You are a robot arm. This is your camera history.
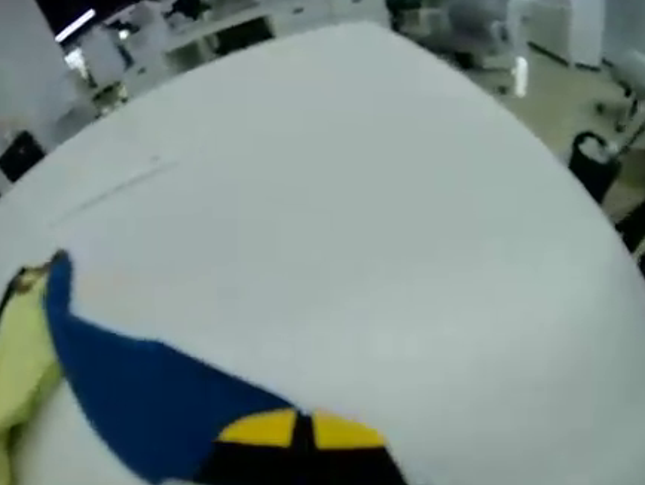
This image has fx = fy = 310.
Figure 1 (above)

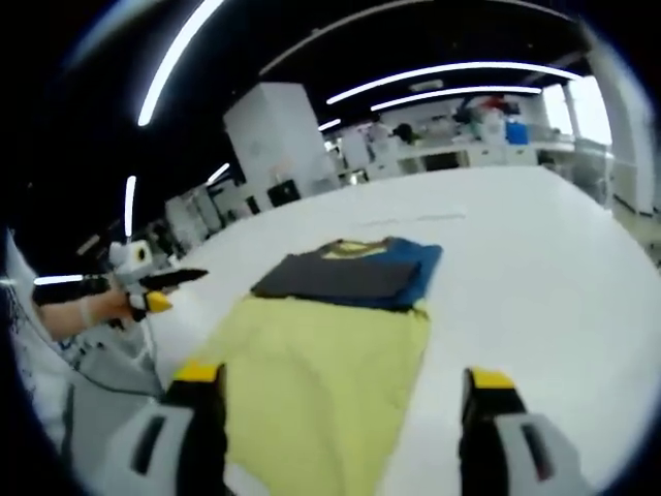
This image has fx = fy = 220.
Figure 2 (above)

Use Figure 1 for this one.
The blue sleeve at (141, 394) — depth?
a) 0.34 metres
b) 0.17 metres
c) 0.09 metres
b
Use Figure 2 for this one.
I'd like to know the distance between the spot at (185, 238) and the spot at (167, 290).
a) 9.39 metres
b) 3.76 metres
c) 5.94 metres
c
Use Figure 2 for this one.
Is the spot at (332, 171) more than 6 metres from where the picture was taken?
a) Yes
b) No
b
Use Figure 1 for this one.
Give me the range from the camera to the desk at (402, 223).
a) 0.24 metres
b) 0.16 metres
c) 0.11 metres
a
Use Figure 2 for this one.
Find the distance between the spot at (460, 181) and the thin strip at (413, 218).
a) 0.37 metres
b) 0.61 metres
a
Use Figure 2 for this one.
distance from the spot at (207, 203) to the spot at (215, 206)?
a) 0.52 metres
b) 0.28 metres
b
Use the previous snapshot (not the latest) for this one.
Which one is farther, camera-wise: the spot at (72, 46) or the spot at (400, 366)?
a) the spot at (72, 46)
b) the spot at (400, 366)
a
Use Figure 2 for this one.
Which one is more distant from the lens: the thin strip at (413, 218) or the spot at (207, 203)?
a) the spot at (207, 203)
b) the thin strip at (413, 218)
a
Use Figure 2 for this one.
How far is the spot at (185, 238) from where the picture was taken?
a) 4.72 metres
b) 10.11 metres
a
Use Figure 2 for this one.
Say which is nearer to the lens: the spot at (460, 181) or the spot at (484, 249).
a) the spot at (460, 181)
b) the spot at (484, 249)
b
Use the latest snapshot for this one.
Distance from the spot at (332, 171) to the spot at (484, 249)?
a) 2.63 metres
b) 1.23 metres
a
